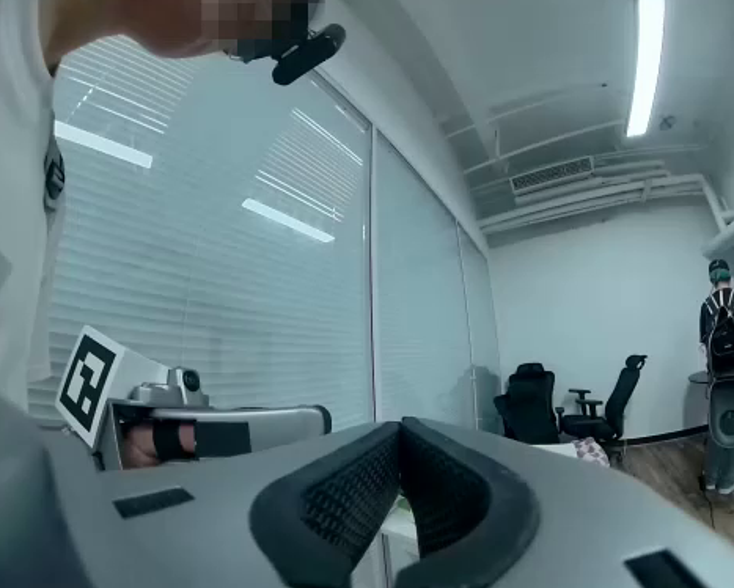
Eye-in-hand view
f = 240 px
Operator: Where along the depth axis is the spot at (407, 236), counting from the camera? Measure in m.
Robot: 1.154 m
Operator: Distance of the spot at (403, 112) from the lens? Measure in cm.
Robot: 142.8 cm
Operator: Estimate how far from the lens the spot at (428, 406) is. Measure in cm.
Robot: 100.5 cm
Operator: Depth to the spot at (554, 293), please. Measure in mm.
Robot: 2248 mm
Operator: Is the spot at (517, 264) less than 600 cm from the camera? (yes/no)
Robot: Yes
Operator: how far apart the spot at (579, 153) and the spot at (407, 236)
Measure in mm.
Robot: 2761 mm
